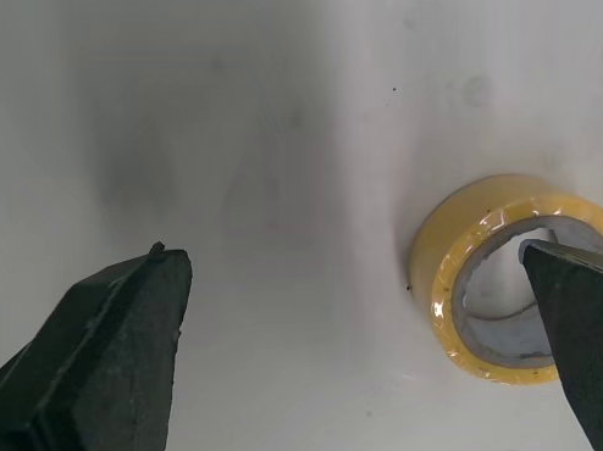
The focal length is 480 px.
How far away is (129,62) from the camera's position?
9.4cm

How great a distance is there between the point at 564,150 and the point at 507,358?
0.05 m

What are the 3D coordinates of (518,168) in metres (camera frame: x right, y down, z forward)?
(0.050, -0.013, 0.107)

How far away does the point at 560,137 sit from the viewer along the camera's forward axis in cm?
10.5

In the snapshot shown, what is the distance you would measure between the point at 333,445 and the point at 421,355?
0.107ft

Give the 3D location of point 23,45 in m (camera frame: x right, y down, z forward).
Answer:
(-0.053, -0.034, 0.092)

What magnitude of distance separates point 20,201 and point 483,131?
0.10m

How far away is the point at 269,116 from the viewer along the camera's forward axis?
100mm

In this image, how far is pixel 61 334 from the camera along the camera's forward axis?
0.06 meters

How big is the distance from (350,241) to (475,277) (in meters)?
0.03

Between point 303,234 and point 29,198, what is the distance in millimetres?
58

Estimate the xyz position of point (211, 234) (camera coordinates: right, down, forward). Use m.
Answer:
(-0.020, 0.002, 0.107)

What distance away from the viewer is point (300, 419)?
12.0 cm

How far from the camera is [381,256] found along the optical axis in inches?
4.40

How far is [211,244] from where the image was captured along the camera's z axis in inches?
4.23

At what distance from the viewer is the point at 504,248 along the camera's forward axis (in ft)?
0.37

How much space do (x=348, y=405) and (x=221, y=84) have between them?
83 millimetres

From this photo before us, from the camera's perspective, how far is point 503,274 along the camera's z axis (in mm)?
114
